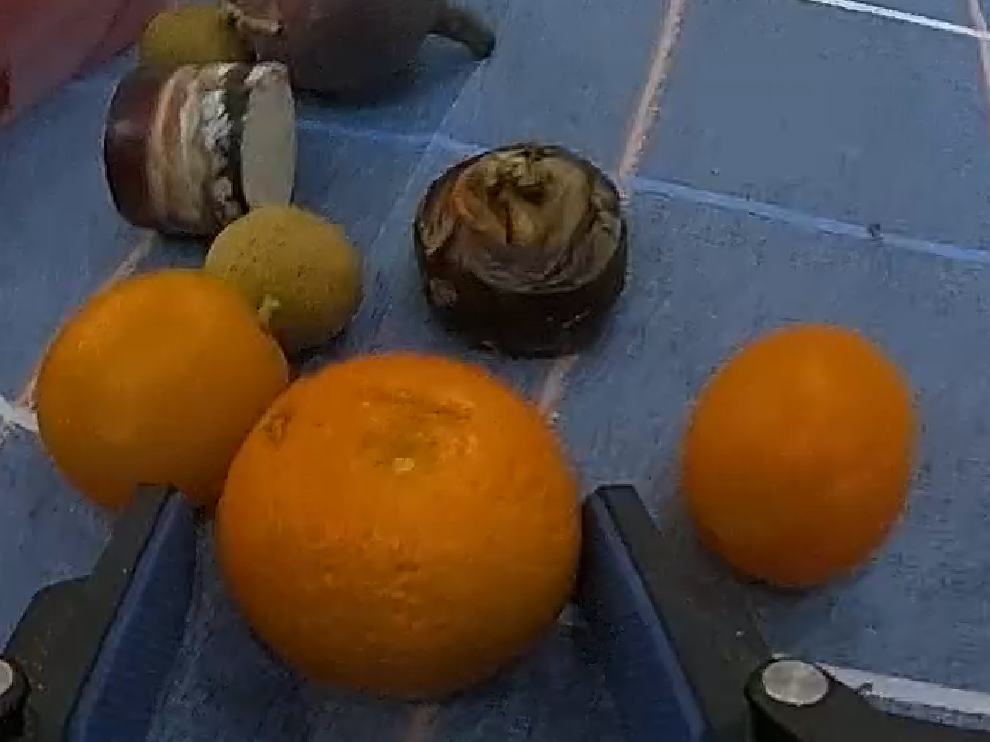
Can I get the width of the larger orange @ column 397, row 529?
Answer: Roughly 4.5cm.
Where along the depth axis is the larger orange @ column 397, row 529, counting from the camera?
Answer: Roughly 9.8cm.
